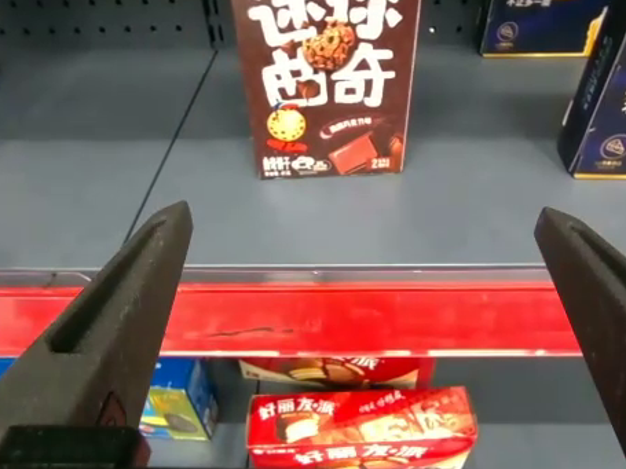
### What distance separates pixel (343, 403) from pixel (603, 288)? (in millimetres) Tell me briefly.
approx 444 mm

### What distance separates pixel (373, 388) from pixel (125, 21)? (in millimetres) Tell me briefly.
approx 499 mm

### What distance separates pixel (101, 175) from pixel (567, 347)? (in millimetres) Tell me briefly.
approx 296 mm

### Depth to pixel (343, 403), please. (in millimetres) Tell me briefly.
498 mm or so.

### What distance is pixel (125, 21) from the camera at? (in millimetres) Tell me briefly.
It's 434 mm away.

